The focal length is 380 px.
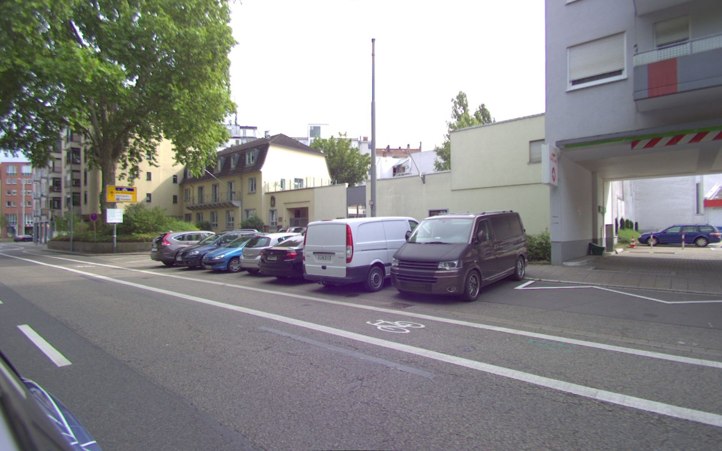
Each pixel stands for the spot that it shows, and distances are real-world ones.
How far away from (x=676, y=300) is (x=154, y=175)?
5216 centimetres

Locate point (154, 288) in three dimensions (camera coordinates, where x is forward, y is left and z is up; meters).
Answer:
(10.34, 5.52, -1.73)

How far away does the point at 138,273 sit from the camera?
15205mm

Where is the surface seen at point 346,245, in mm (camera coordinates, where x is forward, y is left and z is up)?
(8972, 214, -485)

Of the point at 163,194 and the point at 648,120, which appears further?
the point at 163,194

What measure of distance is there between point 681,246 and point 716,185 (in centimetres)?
3100

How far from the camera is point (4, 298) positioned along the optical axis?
8713mm

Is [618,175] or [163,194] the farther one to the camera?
[163,194]

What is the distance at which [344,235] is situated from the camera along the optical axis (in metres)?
9.01

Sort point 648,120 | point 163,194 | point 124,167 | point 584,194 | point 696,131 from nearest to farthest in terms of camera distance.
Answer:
point 696,131 < point 648,120 < point 584,194 < point 124,167 < point 163,194

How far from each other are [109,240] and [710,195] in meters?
58.8

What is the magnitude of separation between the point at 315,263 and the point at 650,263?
11.5m

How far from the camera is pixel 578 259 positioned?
42.5ft

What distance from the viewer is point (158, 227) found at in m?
30.0

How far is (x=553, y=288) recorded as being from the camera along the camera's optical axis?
887cm

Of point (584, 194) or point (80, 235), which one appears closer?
point (584, 194)

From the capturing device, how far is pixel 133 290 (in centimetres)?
1013

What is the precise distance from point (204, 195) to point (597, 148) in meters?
43.6

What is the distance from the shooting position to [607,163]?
1486 cm

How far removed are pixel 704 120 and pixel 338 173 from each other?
46.7 metres

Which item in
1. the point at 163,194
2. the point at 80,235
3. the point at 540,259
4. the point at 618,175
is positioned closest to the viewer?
the point at 540,259

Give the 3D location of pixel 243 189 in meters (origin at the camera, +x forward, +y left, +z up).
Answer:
(41.22, 12.33, 3.65)

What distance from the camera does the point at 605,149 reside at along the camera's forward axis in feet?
40.2
